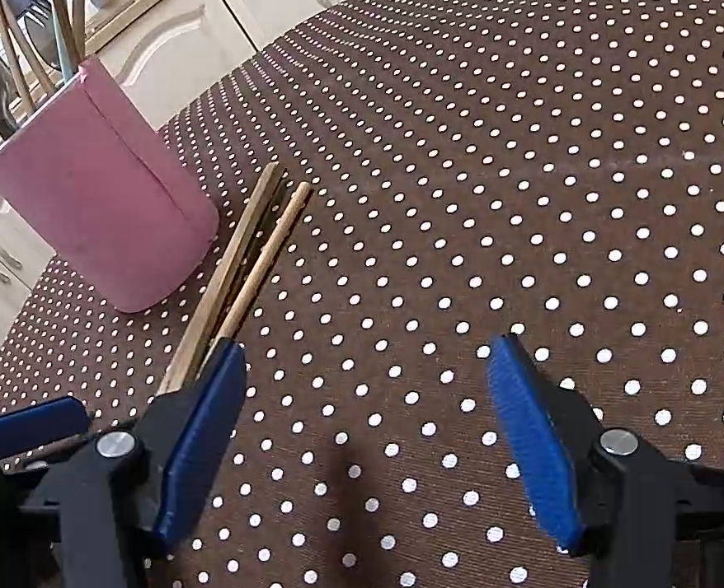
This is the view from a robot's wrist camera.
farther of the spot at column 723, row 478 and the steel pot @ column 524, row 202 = Not visible.
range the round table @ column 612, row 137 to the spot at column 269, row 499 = 16.5 cm.
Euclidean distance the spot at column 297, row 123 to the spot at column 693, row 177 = 21.6 cm.
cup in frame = True.
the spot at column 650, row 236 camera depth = 13.0 cm.
